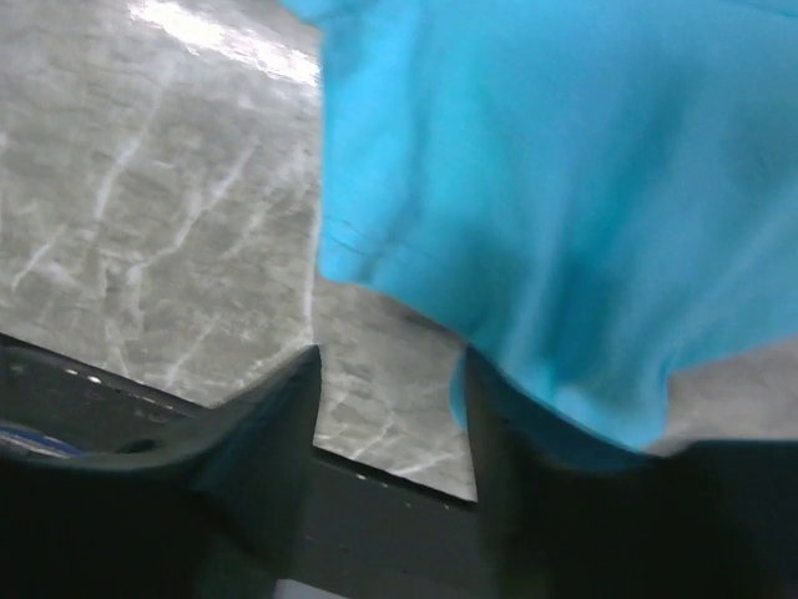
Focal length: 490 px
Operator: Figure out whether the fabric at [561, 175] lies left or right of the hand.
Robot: The fabric at [561, 175]? right.
